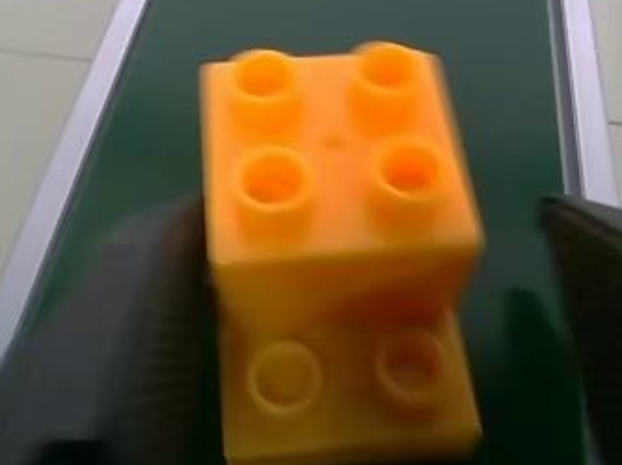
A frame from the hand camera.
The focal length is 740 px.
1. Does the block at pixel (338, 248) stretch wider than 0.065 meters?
No
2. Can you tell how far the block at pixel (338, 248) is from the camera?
8.4 centimeters
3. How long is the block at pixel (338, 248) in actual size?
5.3 centimeters
